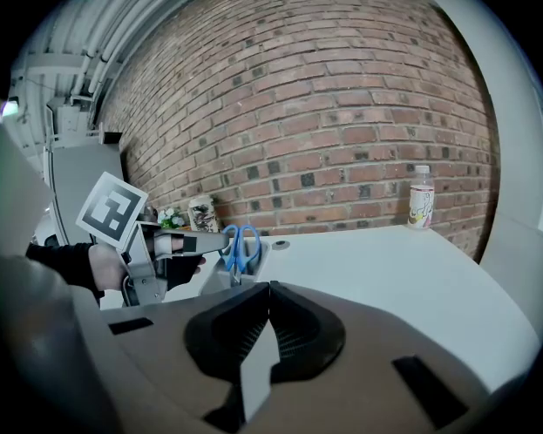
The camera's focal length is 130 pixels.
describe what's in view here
A white table stands against a red brick wall, with a bottle near its far right end. On the left, a person's hand is by another gripper device with a black and white marker on it, next to blue-handled scissors in a grey container. The camera's own black gripper fingers are at the bottom.

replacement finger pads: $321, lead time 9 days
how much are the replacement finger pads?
$321

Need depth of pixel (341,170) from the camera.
357 mm

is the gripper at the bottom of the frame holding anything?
No, its black fingers don't appear to be holding anything.

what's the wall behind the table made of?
Red brick

